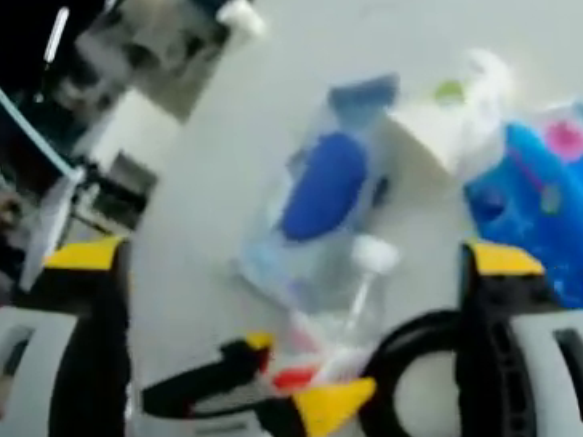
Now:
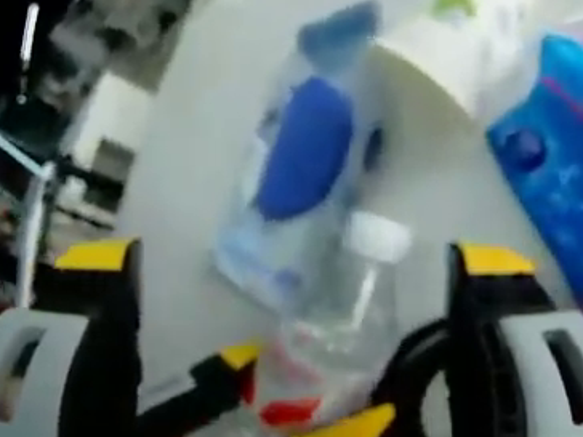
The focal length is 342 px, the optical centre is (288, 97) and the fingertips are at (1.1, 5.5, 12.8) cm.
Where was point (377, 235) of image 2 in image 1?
[376, 253]
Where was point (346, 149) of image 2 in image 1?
[359, 189]
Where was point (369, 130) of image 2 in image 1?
[378, 177]
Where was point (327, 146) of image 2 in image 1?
[344, 186]
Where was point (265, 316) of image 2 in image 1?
[279, 312]
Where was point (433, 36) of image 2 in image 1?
[431, 115]
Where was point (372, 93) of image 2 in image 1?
[383, 151]
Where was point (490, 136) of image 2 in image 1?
[466, 190]
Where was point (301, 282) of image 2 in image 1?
[312, 288]
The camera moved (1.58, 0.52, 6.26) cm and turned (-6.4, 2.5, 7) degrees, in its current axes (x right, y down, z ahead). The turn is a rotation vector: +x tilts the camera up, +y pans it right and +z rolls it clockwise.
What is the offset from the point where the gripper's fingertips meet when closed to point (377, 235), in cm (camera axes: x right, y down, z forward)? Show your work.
Match in image 1: (376, 253)
Lens distortion: too large to triangulate
Depth ≈ 13.5 cm
Right of the camera ≈ 3.8 cm
Down from the camera ≈ 5.9 cm
From the fingertips = (right, down, depth) - fingertips = (3.8, 5.9, 13.5) - (1.1, 5.5, 12.8) = (2.7, 0.4, 0.7) cm
Is that point where the fingertips would close? maybe
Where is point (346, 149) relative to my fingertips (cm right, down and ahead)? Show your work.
Match in image 1: (359, 189)
Lens distortion: small
With the camera's turn undone = (359, 189) rotated by (6.4, -2.5, -7) degrees = (350, 140)
Shift in y = 140 - 149 = -9 px, too small to triangulate
Depth ≈ 21.2 cm
Right of the camera = (x - centre x) * depth / focal length = (346 - 288) * 21.2 / 342 = 3.6 cm
Down from the camera = (y - centre y) * depth / focal length = (149 - 97) * 21.2 / 342 = 3.2 cm
From the fingertips = (right, down, depth) - fingertips = (3.6, 3.2, 21.2) - (1.1, 5.5, 12.8) = (2.5, -2.3, 8.4) cm
Is that point where the fingertips would close? no
